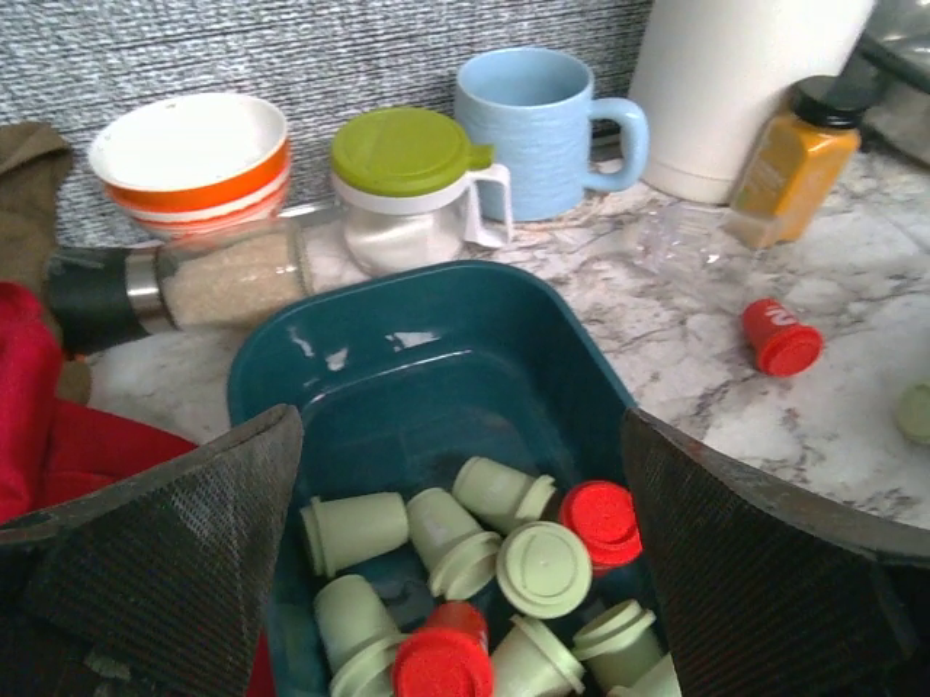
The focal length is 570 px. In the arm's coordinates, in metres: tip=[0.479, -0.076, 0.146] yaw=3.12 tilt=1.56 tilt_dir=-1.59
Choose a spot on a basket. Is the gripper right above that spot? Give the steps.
Basket: pixel (422, 363)
Spot straight below the gripper: (442, 559)
Offset right in the picture ≈ -0.015 m
Offset up in the picture ≈ 0.120 m
Picture right, in the arm's axes = (cos(yaw), sin(yaw)) = (cos(3.12), sin(3.12)) = (-1.000, 0.022)
Picture up, in the arm's axes = (-sin(yaw), cos(yaw)) = (-0.022, -1.000)
Move = offset right · picture right + offset up · picture up = -0.015 · (-1.000, 0.022) + 0.120 · (-0.022, -1.000) = (0.012, -0.120) m
Goal = tip + move = (0.479, -0.076) + (0.012, -0.120) = (0.491, -0.196) m
Length of the move = √(0.012² + (-0.120)²) = 0.121 m
Lined up (within 0.02 m)? 0.121 ≥ 0.02, so no
